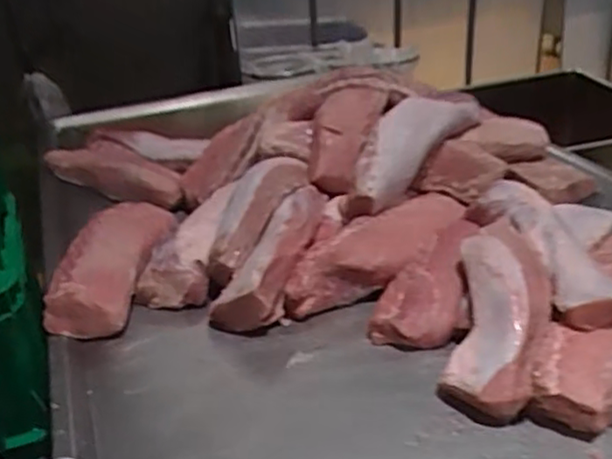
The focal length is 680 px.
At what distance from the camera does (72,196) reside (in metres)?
1.614

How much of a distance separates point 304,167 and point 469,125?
1.357 ft

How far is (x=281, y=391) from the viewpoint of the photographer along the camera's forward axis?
3.208 feet

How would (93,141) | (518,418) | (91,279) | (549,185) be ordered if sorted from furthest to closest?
(93,141)
(549,185)
(91,279)
(518,418)

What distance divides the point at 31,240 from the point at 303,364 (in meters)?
0.633

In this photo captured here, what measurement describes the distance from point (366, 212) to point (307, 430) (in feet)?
1.503

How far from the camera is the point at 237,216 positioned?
1203 millimetres

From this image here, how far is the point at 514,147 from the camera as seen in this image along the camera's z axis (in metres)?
1.458

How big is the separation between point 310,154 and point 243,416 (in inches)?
21.54

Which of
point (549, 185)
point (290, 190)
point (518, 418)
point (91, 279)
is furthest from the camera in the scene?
point (549, 185)

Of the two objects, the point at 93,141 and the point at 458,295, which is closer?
the point at 458,295

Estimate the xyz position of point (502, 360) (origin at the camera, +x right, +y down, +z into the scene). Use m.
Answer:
(0.255, 0.170, 0.880)

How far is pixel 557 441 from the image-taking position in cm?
83.5

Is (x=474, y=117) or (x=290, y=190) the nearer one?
(x=290, y=190)

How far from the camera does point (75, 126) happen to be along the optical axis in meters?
1.993

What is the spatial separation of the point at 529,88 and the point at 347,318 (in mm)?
1904

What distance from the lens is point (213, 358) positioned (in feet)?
3.427

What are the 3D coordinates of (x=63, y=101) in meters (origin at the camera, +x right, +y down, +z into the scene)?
(-0.943, -0.496, 2.636)

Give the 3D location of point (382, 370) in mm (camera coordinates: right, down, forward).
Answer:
(111, 205, 987)

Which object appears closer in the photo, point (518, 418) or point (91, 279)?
point (518, 418)

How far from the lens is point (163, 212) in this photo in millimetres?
1338

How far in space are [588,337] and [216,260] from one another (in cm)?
57.9

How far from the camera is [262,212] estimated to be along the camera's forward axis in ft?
4.019
